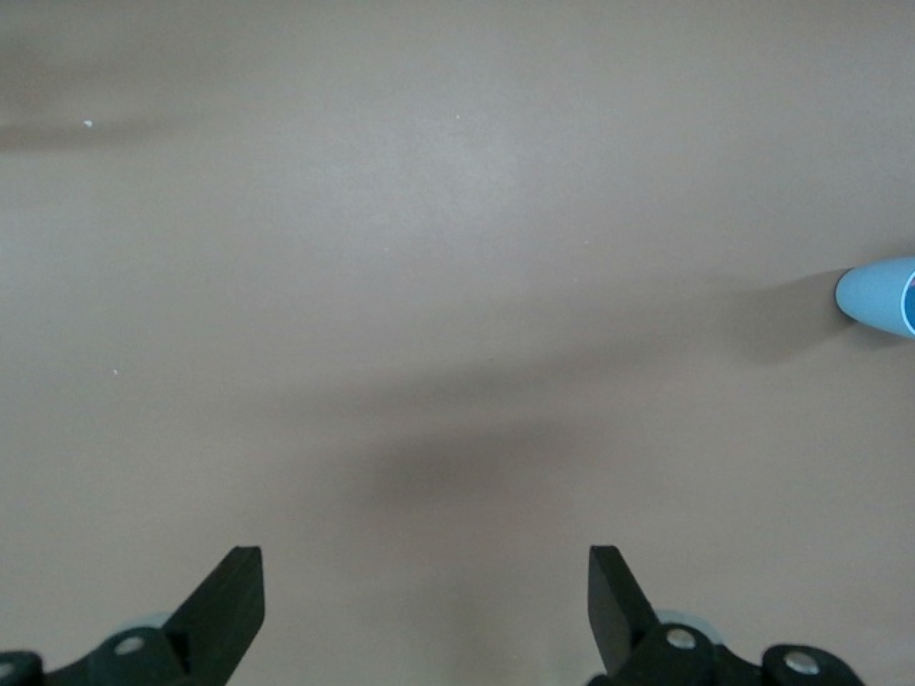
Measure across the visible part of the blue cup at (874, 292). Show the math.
True size ≈ 6.2 cm
Edge pixels: (874, 263), (874, 327)
Size in the image = 327 - 263 = 64 px
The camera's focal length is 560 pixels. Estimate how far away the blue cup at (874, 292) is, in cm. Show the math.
Depth = focal length × true size / size in the image = 560 × 6.2 / 64 = 54.2 cm
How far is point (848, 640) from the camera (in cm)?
63.7
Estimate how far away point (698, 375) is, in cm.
58.8
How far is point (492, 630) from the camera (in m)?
0.626
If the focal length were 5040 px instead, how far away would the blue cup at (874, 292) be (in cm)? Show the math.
Depth = focal length × true size / size in the image = 5040 × 6.2 / 64 = 488.2 cm
